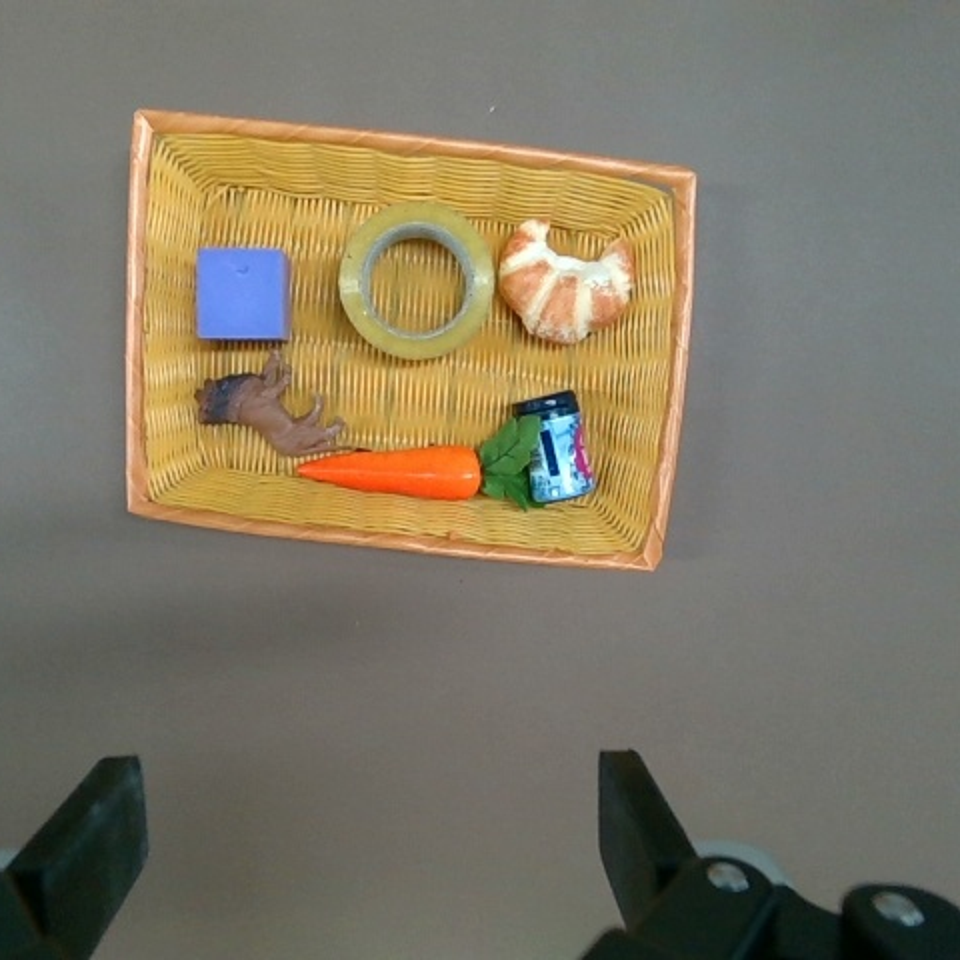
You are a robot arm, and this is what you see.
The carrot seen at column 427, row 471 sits 42.7 centimeters from the gripper's fingertips.
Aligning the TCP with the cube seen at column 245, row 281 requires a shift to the left.
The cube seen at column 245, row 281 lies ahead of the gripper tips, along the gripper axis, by 39.7 centimeters.
